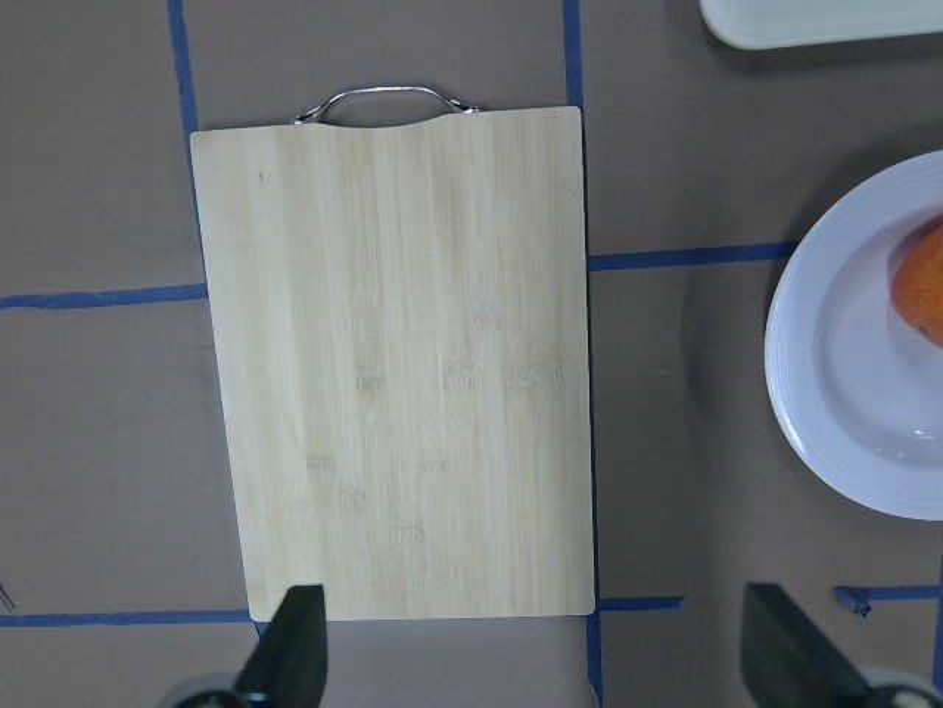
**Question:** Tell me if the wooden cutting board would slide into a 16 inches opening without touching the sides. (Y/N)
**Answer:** Y

